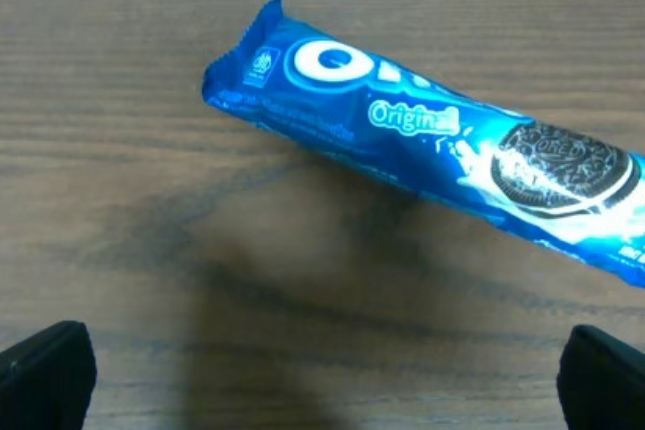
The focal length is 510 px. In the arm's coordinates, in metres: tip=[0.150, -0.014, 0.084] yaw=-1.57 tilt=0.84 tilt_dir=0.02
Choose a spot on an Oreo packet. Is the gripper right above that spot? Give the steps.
Oreo packet: pixel (590, 200)
Spot straight below the gripper: (322, 366)
Offset right in the image ≈ 0.087 m
Offset up in the image ≈ 0.050 m
Image right, in the arm's axes = (cos(yaw), sin(yaw)) = (cos(-1.57), sin(-1.57)) = (0.001, -1.000)
Image up, in the arm's axes = (-sin(yaw), cos(yaw)) = (1.000, 0.001)
Move = offset right · image right + offset up · image up = 0.087 · (0.001, -1.000) + 0.050 · (1.000, 0.001) = (0.050, -0.087) m
Goal = tip + move = (0.150, -0.014) + (0.050, -0.087) = (0.200, -0.101) m
Distance to move = √(0.050² + (-0.087)²) = 0.100 m
Lined up (within 0.02 m)? 0.100 ≥ 0.02, so no
